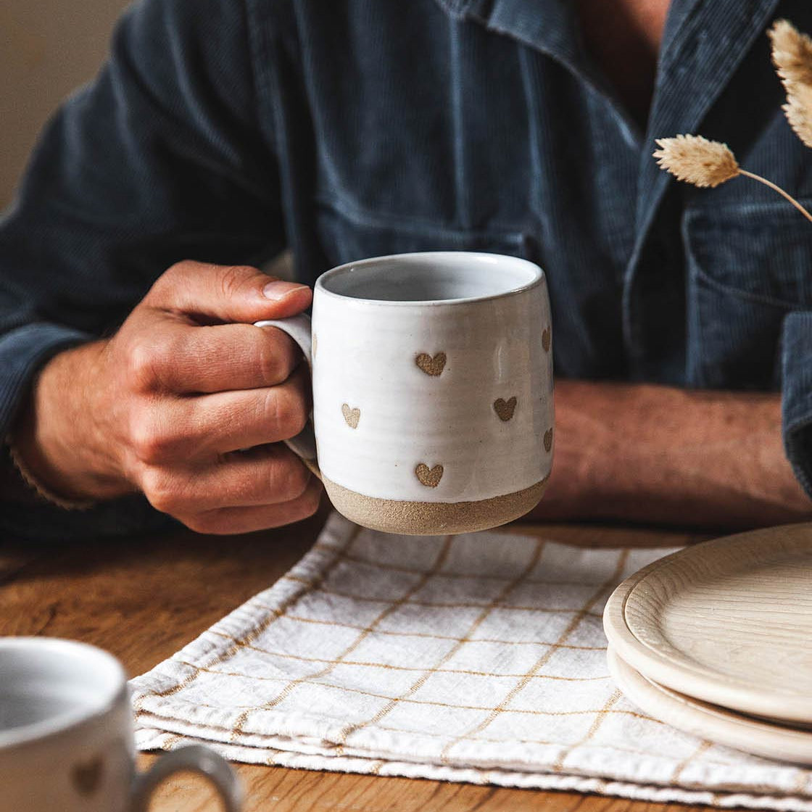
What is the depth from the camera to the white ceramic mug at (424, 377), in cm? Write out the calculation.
Opposite edges: (258, 324), (550, 324)
Actual span across the line of sight: about 10.8 cm
Apparent span = 550 - 258 = 292 px
Focal length: about 2300 px
Distance from the camera = focal length * actual span / apparent span = 2300 * 10.8 / 292 = 85.1 cm
